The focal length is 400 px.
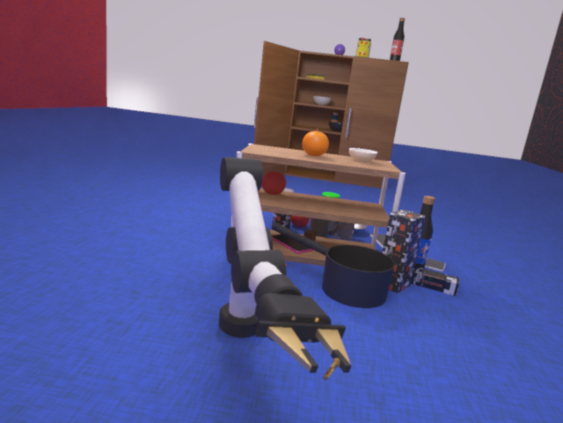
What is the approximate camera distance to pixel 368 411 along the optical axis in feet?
2.074

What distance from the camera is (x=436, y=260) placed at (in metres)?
1.317

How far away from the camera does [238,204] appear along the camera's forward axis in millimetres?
742

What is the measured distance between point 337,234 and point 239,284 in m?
0.832

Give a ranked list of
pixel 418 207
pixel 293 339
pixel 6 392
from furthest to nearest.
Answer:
1. pixel 418 207
2. pixel 6 392
3. pixel 293 339

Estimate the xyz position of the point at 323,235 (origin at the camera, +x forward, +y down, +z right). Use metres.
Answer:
(1.372, 0.083, 0.143)

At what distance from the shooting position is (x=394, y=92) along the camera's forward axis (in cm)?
220.1

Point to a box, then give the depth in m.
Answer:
[435, 281], 1.085 m

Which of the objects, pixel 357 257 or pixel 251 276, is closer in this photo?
pixel 251 276

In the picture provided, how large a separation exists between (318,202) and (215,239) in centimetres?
34.4

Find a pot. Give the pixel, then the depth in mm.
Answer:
[349, 279], 936 mm

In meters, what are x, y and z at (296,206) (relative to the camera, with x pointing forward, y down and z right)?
(1.155, -0.014, 0.042)

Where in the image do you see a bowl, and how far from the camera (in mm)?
(362,156), 1156 mm

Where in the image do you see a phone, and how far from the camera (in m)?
[290, 244], 1.229 m

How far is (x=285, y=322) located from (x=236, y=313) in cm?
30.6

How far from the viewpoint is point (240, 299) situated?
2.541 feet

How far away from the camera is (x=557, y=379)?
771 millimetres

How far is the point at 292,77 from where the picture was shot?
2.232m

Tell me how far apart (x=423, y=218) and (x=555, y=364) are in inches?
16.21

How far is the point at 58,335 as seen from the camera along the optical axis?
0.725m

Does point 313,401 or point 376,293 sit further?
point 376,293
